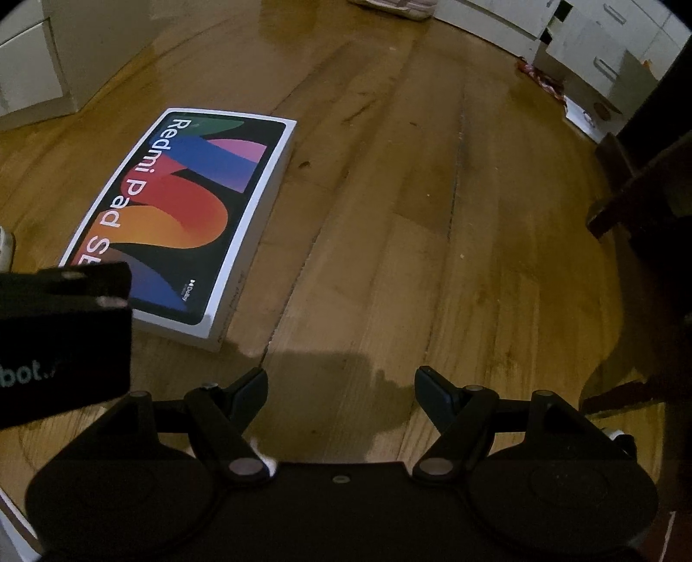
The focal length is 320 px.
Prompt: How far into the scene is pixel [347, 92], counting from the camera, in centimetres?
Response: 44.6 centimetres or so.

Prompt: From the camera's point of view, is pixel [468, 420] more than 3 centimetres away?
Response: Yes

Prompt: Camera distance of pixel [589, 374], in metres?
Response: Estimated at 0.294 metres.

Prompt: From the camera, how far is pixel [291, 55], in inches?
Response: The depth is 19.3 inches.

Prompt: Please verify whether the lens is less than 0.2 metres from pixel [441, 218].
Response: No

